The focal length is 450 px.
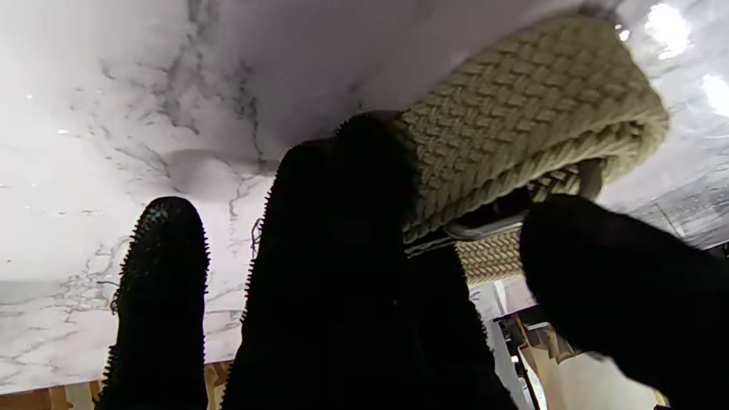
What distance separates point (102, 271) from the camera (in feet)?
0.62

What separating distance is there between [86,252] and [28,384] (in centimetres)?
30.8

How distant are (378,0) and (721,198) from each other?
0.41 meters

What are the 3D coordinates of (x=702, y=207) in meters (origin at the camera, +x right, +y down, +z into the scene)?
(0.294, 0.002, 0.392)

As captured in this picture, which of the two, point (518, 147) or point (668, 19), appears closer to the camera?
point (518, 147)

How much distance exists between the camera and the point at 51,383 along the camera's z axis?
1.314ft

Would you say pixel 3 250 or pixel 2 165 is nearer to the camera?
pixel 2 165

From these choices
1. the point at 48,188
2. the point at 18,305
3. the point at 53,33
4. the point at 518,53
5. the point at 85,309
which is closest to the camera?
the point at 53,33

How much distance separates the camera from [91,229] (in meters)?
0.15

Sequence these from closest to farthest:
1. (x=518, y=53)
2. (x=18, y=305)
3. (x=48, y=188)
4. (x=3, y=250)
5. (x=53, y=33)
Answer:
(x=53, y=33)
(x=518, y=53)
(x=48, y=188)
(x=3, y=250)
(x=18, y=305)

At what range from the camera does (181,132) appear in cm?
11.6

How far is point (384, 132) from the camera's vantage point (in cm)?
12.3

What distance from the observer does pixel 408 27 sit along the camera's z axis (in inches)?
3.94

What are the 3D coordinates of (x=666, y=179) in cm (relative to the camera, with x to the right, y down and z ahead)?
(18.6, -1.6, 27.7)

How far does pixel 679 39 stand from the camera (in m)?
0.13

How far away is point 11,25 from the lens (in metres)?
0.07

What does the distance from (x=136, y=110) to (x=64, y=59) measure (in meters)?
0.02

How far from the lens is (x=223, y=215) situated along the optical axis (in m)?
0.17

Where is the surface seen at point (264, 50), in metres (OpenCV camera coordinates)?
(-0.022, -0.034, 0.096)

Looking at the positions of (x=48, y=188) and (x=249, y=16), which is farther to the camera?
(x=48, y=188)

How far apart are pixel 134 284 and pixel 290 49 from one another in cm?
6.8

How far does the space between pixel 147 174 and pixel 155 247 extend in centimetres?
2.9
